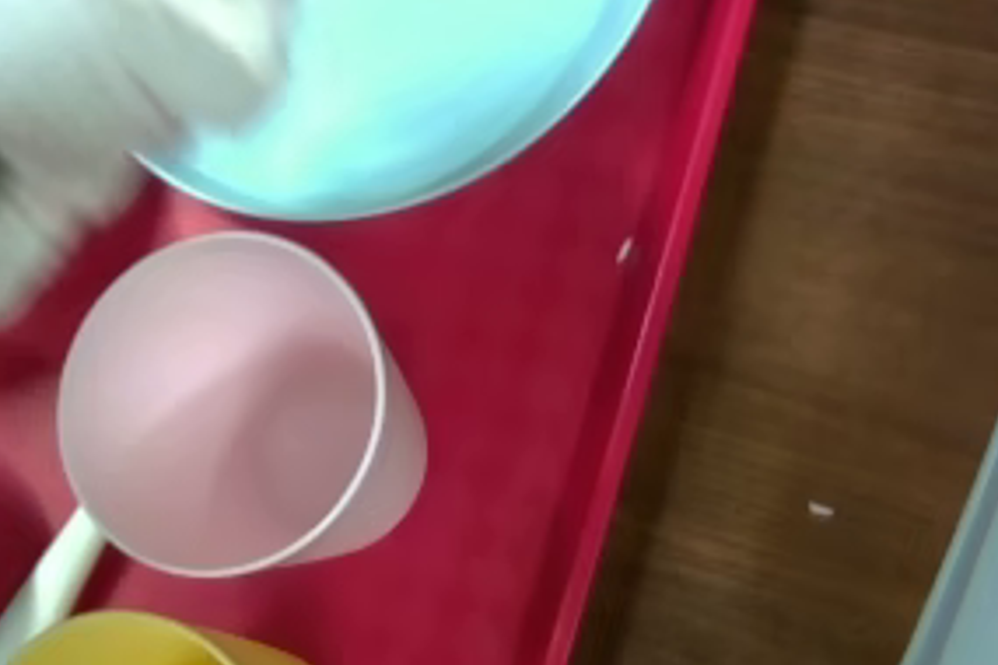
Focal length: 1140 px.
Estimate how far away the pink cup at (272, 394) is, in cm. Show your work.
Actual size ≈ 7.5 cm
Edges: (77, 492), (381, 340)
Apparent size = √((381 - 77)² + (492 - 340)²) = 340 px
Depth = focal length · actual size / apparent size = 1140 · 7.5 / 340 = 25.1 cm
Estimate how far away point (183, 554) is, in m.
0.244
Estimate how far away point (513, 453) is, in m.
0.308
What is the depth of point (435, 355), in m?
0.318
